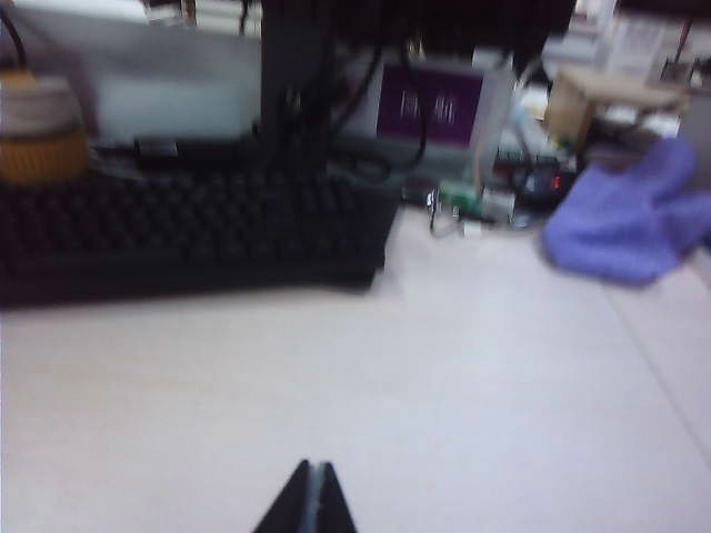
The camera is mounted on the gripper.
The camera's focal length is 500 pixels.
Length of the straight line joining the spot at pixel [286, 163] and the black keyboard at [190, 239] (mm)? A rough figure will do. Spell it out.

One hundred sixty-five millimetres.

Depth to the spot at pixel [562, 30], please. I need it in mm. A rough figure will do. Spell it out.

Six hundred thirty-seven millimetres.

How much distance separates the camera from the black keyboard at [190, 239] (mm)? A rough figure will do. Spell it out.

Four hundred fourteen millimetres.

closest to cam between the spot at pixel [334, 334] and the spot at pixel [552, 170]?

The spot at pixel [334, 334].

Depth to the spot at pixel [286, 163], please. I need it in mm. A rough figure will do. Spell it out.

Five hundred forty millimetres.

